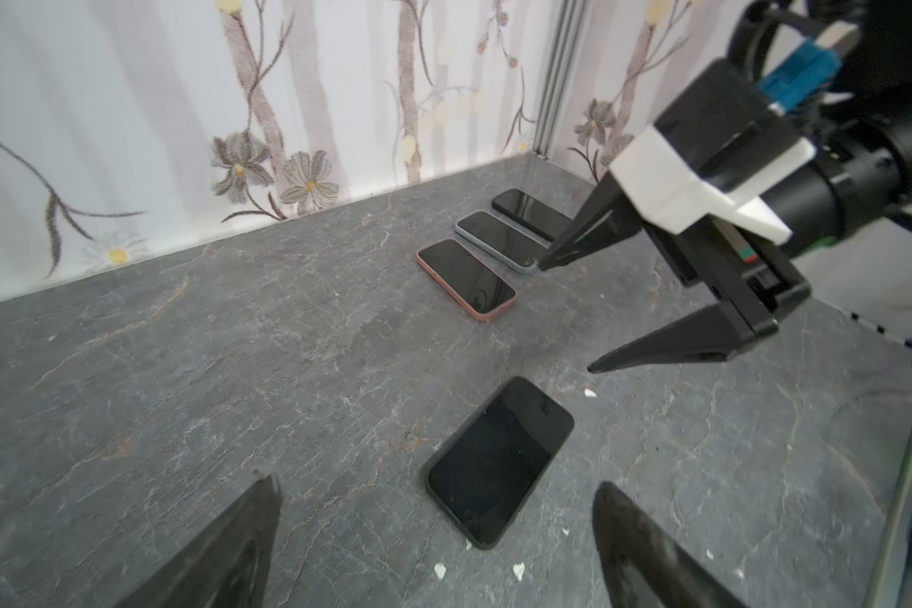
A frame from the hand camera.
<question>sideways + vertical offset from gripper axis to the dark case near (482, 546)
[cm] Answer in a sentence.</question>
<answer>The gripper should go 3.7 centimeters to the right and 18.8 centimeters down.</answer>
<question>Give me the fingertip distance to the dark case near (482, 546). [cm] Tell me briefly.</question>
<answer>21.3 centimeters in a straight line.</answer>
